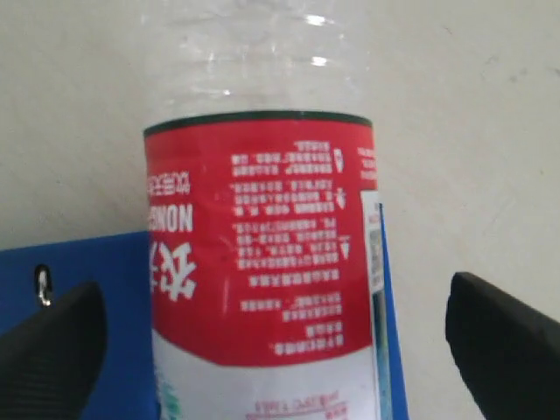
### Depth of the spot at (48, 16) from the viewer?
16.6 centimetres

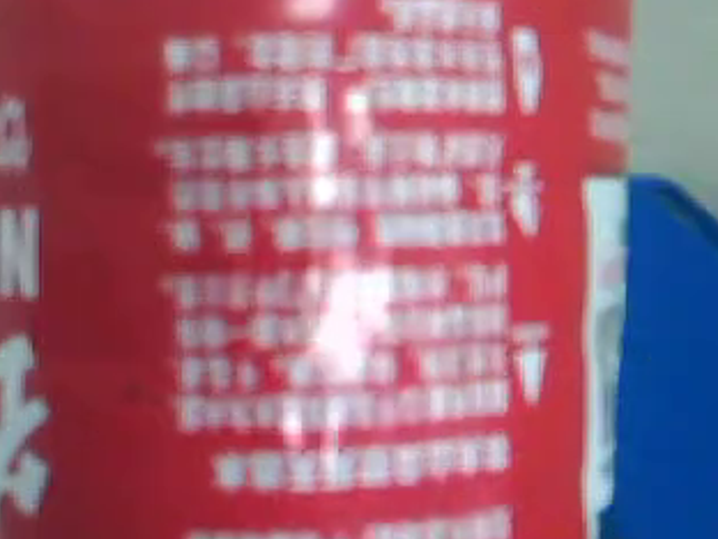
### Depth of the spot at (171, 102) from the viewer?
7.1 centimetres

